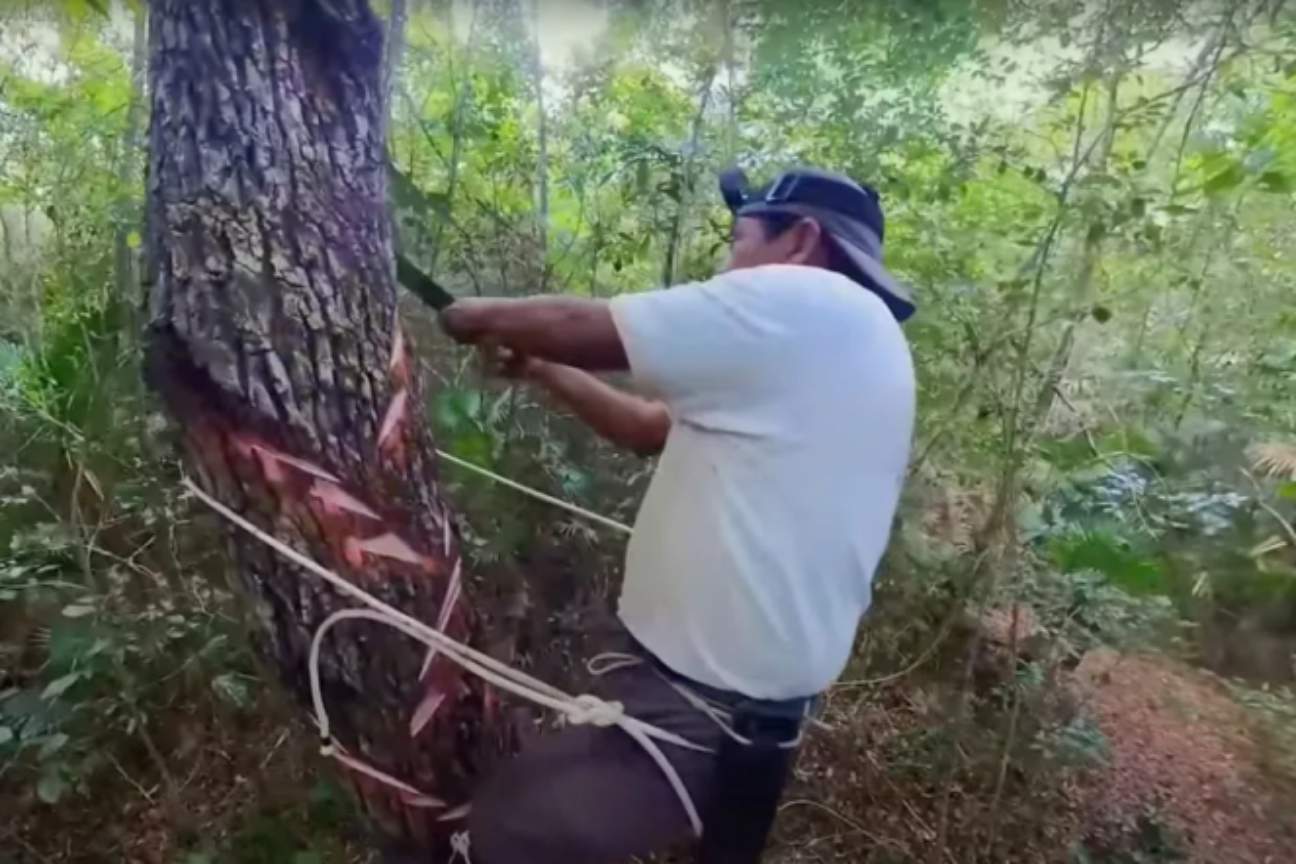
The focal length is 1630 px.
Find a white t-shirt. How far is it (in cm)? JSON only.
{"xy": [765, 474], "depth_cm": 203.6}
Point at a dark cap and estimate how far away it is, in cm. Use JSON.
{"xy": [835, 219], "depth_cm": 218.4}
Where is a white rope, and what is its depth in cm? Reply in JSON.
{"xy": [466, 661], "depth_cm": 217.0}
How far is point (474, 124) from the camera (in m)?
2.719
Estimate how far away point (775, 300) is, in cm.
197.3
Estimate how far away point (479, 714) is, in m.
2.270
